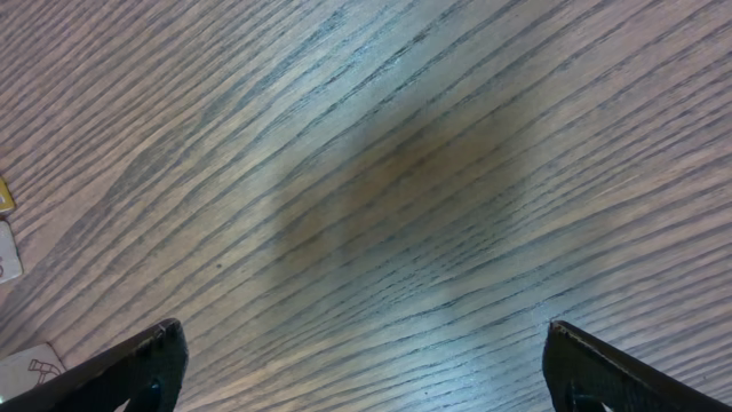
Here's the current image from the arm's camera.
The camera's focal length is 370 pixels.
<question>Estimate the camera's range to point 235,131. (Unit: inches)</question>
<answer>Point 235,131 lies at roughly 6.3 in from the camera.</answer>
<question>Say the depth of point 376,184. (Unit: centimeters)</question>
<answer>Point 376,184 is at a depth of 16.0 cm.</answer>
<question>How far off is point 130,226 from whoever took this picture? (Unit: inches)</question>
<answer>Along the camera's viewing axis, point 130,226 is 7.0 in out.</answer>
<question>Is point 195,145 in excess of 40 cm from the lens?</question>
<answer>no</answer>
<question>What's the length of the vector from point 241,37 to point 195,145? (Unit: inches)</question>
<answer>The 3D distance between point 241,37 and point 195,145 comes to 2.0 in.</answer>
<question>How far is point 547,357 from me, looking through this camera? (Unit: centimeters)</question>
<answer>Point 547,357 is at a depth of 9.4 cm.</answer>
